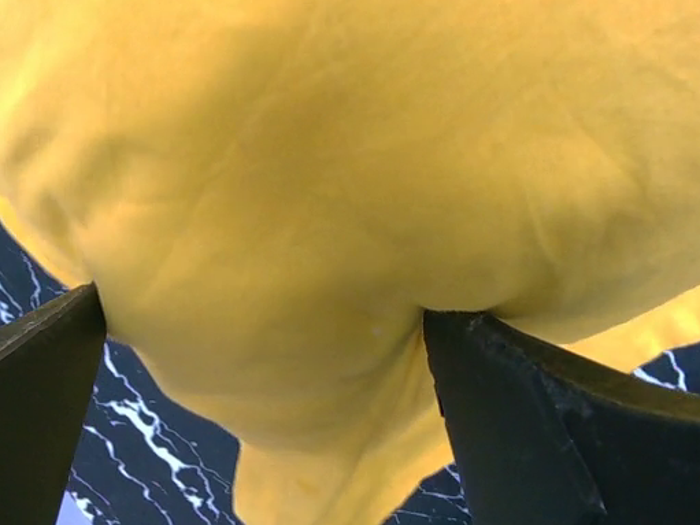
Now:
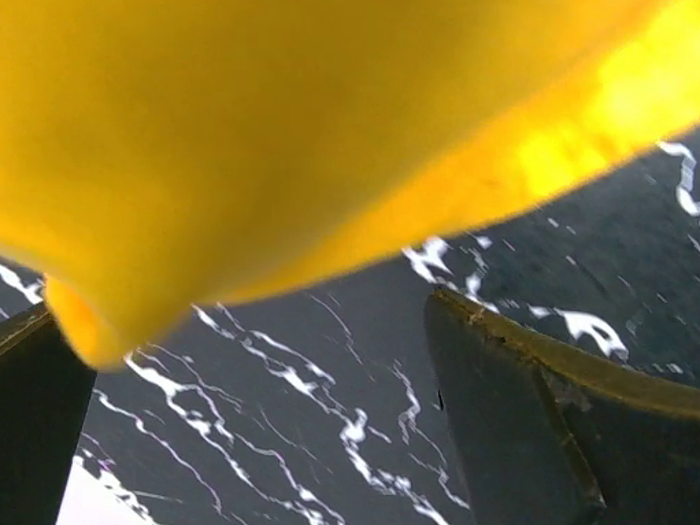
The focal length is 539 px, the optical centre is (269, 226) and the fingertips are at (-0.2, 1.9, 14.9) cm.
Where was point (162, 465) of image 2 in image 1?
out of view
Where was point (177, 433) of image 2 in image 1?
[175, 505]
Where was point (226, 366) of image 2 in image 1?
[222, 454]
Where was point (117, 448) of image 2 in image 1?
[123, 511]
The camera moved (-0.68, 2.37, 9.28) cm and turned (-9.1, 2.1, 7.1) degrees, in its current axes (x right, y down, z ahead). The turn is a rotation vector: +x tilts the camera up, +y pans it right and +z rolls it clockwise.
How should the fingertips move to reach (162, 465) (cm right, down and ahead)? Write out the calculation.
In image 1: out of view, so can't triangulate
Estimated depth ≈ 30.6 cm
Right of the camera = (x − centre x) × depth ÷ focal length = (162 − 269) × 30.6 ÷ 539 = -6.1 cm
Down from the camera = (y − centre y) × depth ÷ focal length = (465 − 226) × 30.6 ÷ 539 = 13.6 cm
Offset = (right, down, depth) − fingertips = (-6.1, 13.6, 30.6) − (-0.2, 1.9, 14.9) = (-5.9, 11.7, 15.7) cm
Between the fingers? no
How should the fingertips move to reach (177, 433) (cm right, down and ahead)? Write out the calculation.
In image 1: (175, 505)
Lens distortion: small, but the parallax is too slight for a reliable depth
Estimated depth ≈ 29.1 cm
Right of the camera = (x − centre x) × depth ÷ focal length = (177 − 269) × 29.1 ÷ 539 = -5.0 cm
Down from the camera = (y − centre y) × depth ÷ focal length = (433 − 226) × 29.1 ÷ 539 = 11.2 cm
Offset = (right, down, depth) − fingertips = (-5.0, 11.2, 29.1) − (-0.2, 1.9, 14.9) = (-4.8, 9.3, 14.2) cm
Between the fingers? no
